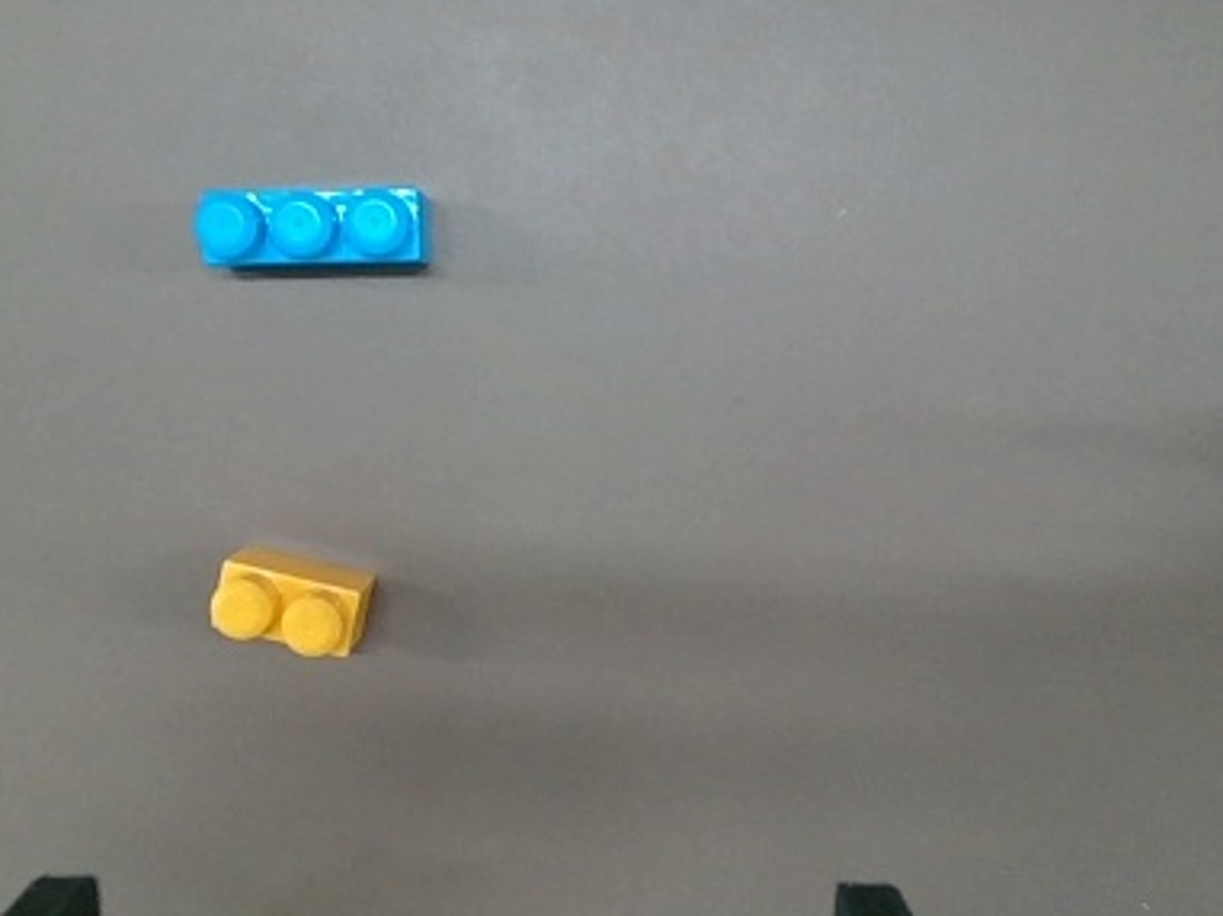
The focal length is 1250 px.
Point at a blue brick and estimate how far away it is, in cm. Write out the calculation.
Location: (289, 225)
Edge pixels: (196, 232), (427, 227)
Span in pixels = sqrt((427 - 196)^2 + (232 - 227)^2) = 231 px
Physical span: about 9.6 cm
Depth = focal length * physical span / span in pixels = 1250 * 9.6 / 231 = 51.9 cm
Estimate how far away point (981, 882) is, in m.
0.59
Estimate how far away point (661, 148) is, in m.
0.56
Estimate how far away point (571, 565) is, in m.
0.58
